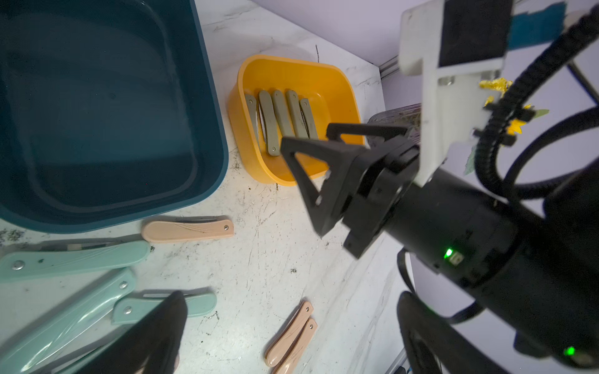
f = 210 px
How far from the camera would you say the spot at [132, 305] is?
roughly 204mm
i need the depth for the spot at [497, 275]
roughly 112mm
Camera distance of the spot at [192, 250]?
roughly 250mm
distance from camera to the spot at [283, 153]?
roughly 177mm
